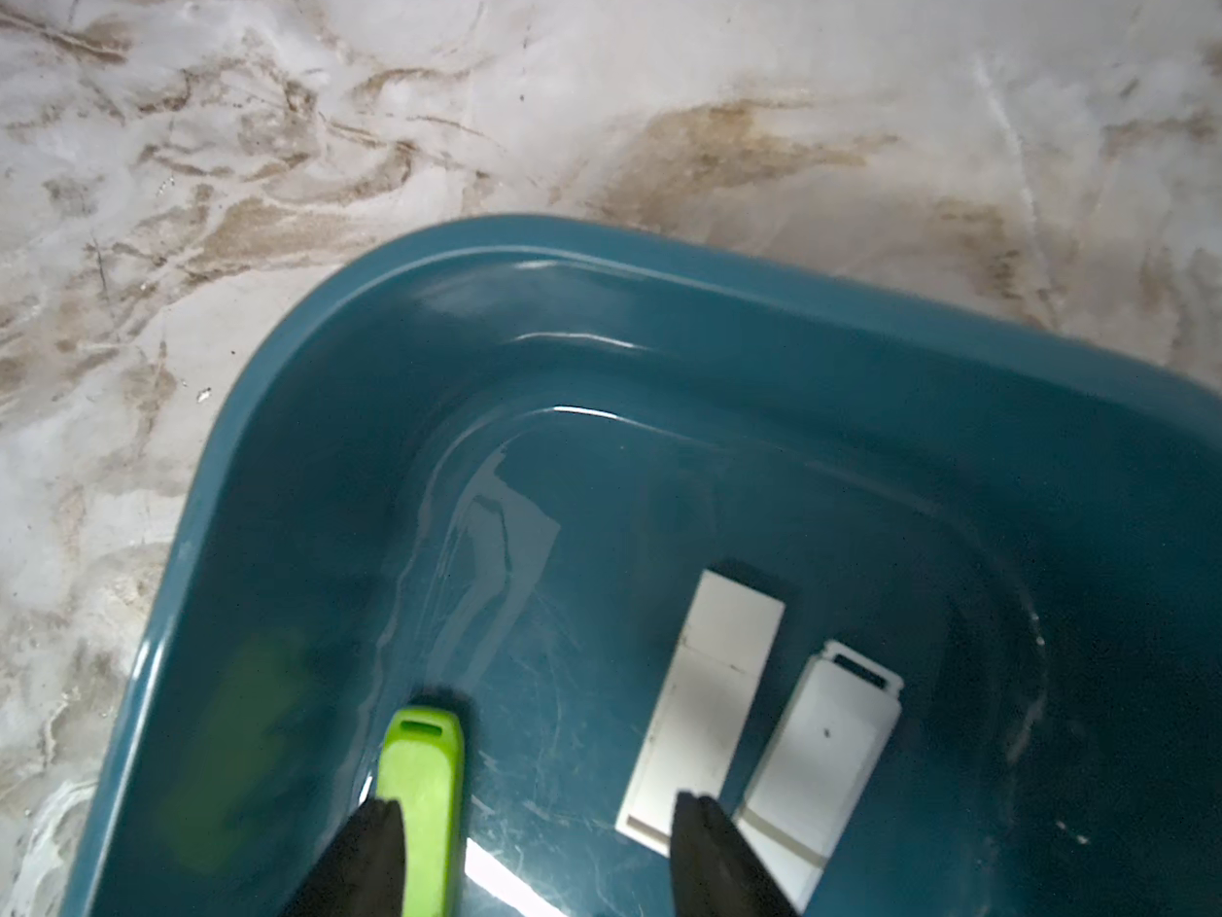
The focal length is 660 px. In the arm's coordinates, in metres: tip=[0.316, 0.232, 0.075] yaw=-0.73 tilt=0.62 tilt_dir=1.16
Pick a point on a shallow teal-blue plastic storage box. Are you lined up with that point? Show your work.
Shallow teal-blue plastic storage box: at (1167, 840)
Spot straight below the gripper: (597, 728)
Error right in the image ≈ 0.093 m
Error up in the image ≈ -0.003 m
Image right, in the arm's axes = (cos(yaw), sin(yaw)) = (cos(-0.73), sin(-0.73)) = (0.745, -0.667)
Image up, in the arm's axes = (-sin(yaw), cos(yaw)) = (0.667, 0.745)
Move = error right * image right + error up * image up = 0.093 * (0.745, -0.667) + (-0.003) * (0.667, 0.745) = (0.067, -0.064) m
Target = tip + move = (0.316, 0.232) + (0.067, -0.064) = (0.383, 0.168) m
Length of the move = sqrt(0.067^2 + (-0.064)^2) = 0.093 m
Lined up (within 0.02 m)? 0.093 >= 0.02, so no
